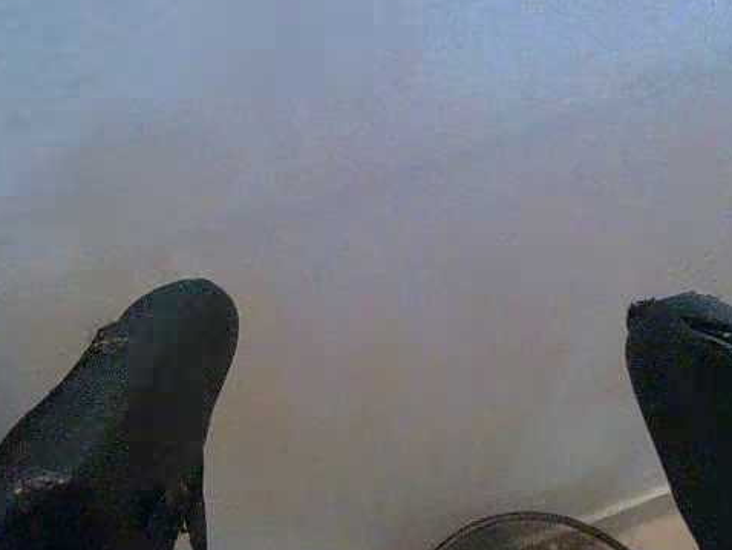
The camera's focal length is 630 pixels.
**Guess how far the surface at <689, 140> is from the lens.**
Roughly 12.8 inches.

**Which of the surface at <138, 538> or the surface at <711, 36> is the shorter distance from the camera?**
The surface at <138, 538>.

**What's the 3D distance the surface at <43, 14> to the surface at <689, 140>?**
Roughly 11.9 inches.

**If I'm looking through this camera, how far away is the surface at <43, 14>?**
Roughly 7.7 inches.

